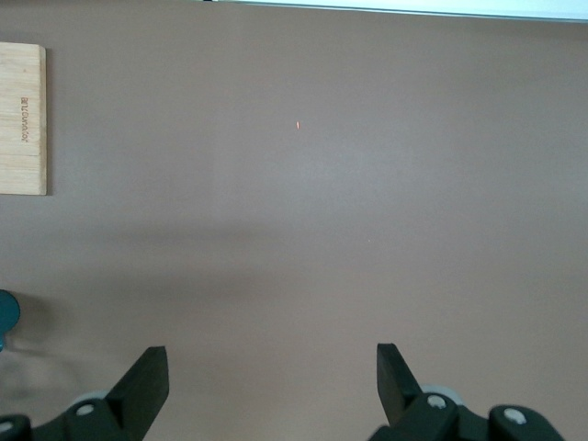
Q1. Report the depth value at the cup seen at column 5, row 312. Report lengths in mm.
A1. approx. 576 mm

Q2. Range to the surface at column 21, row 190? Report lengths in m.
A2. approx. 0.561 m

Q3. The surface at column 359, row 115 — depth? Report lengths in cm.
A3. approx. 59.1 cm

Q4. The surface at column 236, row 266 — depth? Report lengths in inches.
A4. approx. 23.9 in

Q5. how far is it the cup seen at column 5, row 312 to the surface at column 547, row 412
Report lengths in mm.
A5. approx. 962 mm

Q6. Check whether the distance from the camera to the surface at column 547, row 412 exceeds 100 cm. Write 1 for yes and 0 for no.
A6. 0

